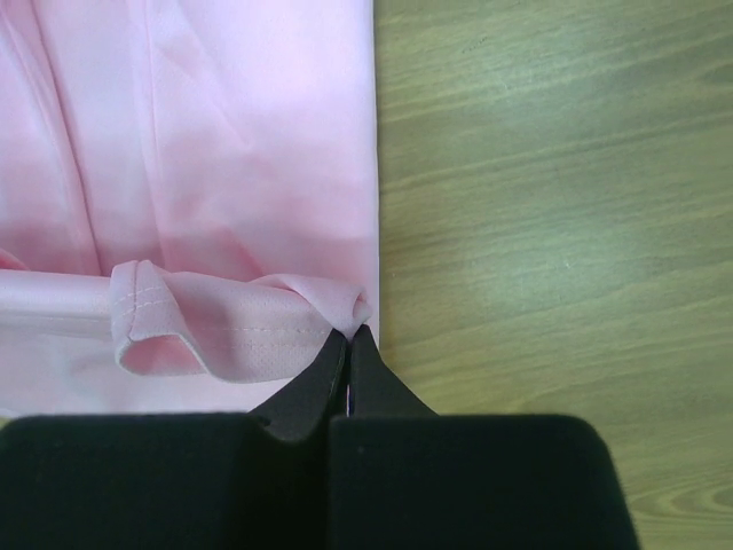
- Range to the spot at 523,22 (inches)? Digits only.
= 6.7
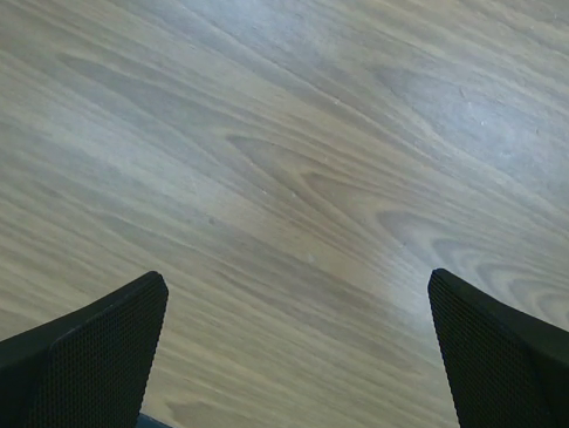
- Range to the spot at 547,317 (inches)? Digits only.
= 10.0
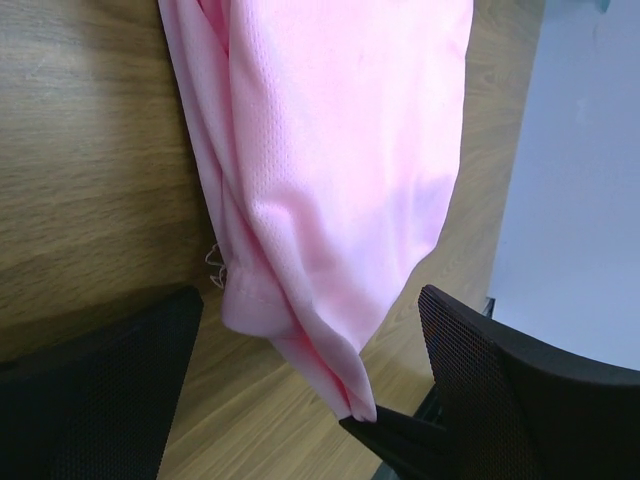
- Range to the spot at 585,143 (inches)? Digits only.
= 24.6
